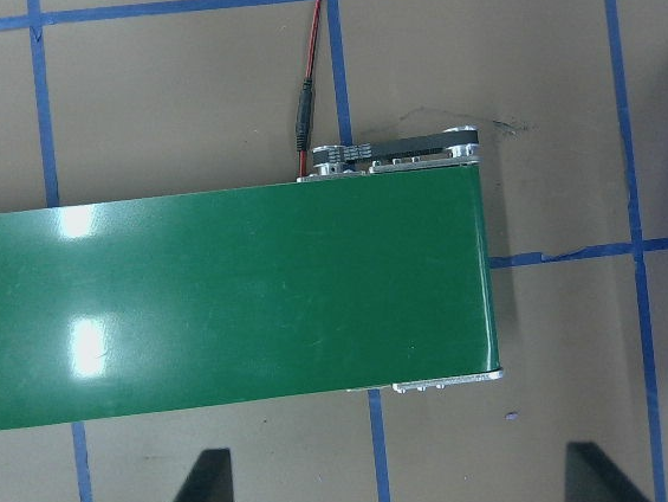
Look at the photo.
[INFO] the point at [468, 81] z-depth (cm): 44.6
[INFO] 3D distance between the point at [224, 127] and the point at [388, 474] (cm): 31.5
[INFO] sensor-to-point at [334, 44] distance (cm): 44.5
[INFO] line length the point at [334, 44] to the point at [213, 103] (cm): 10.9
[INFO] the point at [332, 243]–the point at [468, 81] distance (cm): 18.6
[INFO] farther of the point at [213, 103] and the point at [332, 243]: point at [213, 103]
